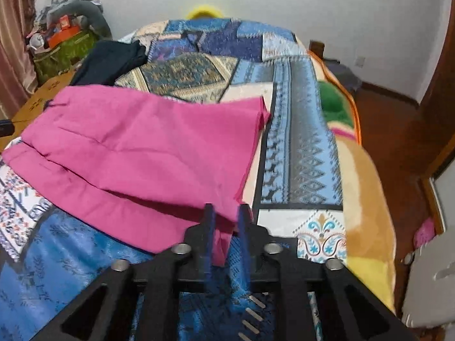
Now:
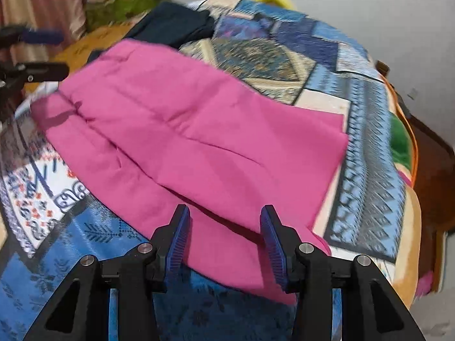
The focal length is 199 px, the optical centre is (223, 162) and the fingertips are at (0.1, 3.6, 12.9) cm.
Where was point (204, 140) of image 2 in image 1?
[133, 149]
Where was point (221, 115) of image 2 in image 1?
[146, 126]
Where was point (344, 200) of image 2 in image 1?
[268, 166]
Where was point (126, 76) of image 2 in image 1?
[68, 116]
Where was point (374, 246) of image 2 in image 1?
[310, 199]
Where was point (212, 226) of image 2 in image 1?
[143, 210]
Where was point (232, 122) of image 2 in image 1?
[156, 130]
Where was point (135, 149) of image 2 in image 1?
[80, 167]
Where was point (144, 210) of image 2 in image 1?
[89, 207]
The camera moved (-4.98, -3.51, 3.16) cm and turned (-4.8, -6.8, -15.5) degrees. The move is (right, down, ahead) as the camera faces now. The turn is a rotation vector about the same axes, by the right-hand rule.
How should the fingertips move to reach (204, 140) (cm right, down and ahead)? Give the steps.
In image 1: (133, 149)
Lens distortion: too large to triangulate
Estimated depth: about 16.2 cm
Right of the camera = (x - centre x) * depth / focal length = (204 - 223) * 16.2 / 199 = -1.5 cm
Down from the camera = (y - centre y) * depth / focal length = (140 - 162) * 16.2 / 199 = -1.8 cm
Offset = (right, down, depth) - fingertips = (-1.5, -1.8, 16.2) - (0.1, 3.6, 12.9) = (-1.6, -5.4, 3.3) cm
If I closed now, would that point be between the fingertips? no
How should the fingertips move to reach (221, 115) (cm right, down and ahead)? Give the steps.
In image 1: (146, 126)
Lens distortion: too large to triangulate
Estimated depth: about 18.0 cm
Right of the camera = (x - centre x) * depth / focal length = (221 - 223) * 18.0 / 199 = -0.2 cm
Down from the camera = (y - centre y) * depth / focal length = (115 - 162) * 18.0 / 199 = -4.3 cm
Offset = (right, down, depth) - fingertips = (-0.2, -4.3, 18.0) - (0.1, 3.6, 12.9) = (-0.3, -7.9, 5.1) cm
If I closed now, would that point be between the fingertips? no
